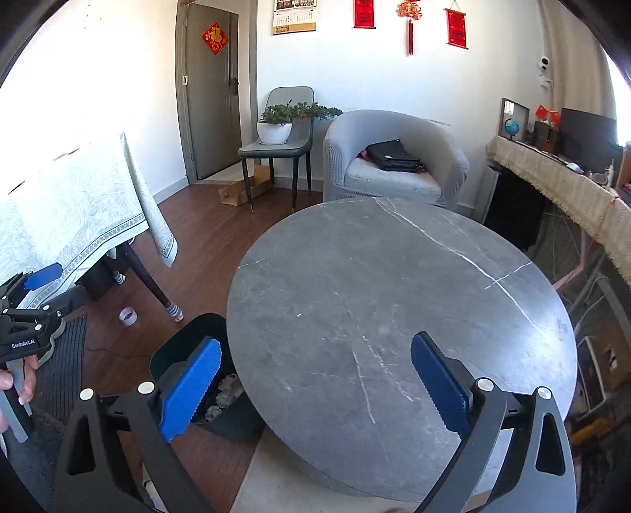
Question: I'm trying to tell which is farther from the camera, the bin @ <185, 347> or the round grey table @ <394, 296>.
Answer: The bin.

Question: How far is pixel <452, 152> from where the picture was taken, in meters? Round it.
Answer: 0.93 meters.

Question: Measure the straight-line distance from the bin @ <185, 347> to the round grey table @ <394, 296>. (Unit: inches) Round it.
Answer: 20 inches.

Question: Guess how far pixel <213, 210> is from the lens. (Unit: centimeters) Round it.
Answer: 161 centimeters.

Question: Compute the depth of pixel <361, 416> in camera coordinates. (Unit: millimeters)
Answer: 153 millimeters.

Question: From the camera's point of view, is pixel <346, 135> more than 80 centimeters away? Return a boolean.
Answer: True

